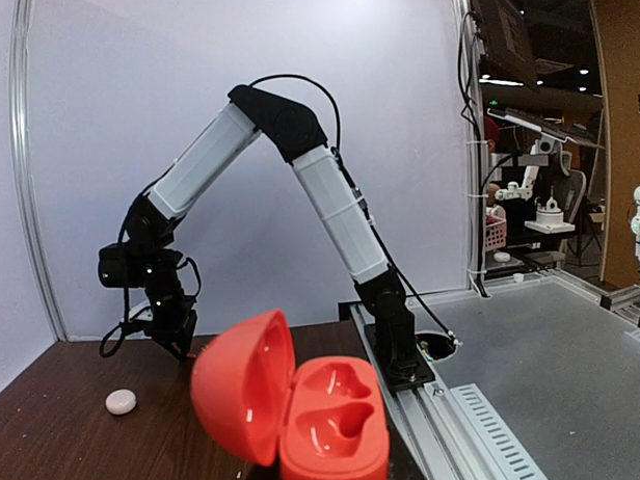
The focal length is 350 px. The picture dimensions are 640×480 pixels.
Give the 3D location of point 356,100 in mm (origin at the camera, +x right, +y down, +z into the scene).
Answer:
(72, -279, 657)

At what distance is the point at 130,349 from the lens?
2.002 feet

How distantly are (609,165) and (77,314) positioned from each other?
10.947 ft

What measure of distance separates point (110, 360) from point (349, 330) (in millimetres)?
473

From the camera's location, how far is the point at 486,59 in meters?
0.48

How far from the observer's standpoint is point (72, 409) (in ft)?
1.35

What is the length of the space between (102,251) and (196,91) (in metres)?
0.36

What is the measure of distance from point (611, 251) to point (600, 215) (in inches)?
61.00

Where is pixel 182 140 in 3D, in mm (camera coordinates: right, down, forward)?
(-278, -200, 650)

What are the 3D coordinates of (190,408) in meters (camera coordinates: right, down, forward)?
(-0.186, 0.237, 0.433)

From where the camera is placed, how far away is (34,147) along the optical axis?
616mm

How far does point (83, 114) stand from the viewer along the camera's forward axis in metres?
0.62

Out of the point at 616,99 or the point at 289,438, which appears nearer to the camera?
the point at 289,438

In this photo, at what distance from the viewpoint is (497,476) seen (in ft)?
0.87

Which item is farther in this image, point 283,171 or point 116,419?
point 283,171

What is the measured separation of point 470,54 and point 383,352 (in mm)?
609

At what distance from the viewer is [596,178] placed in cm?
313.4

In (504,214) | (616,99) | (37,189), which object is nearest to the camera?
(37,189)

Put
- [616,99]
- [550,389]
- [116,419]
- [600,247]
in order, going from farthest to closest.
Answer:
[600,247]
[616,99]
[116,419]
[550,389]

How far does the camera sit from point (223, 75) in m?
0.63

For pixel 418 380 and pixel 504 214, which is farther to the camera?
pixel 504 214

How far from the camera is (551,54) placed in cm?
357.4

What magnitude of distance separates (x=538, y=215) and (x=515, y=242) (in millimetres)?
164
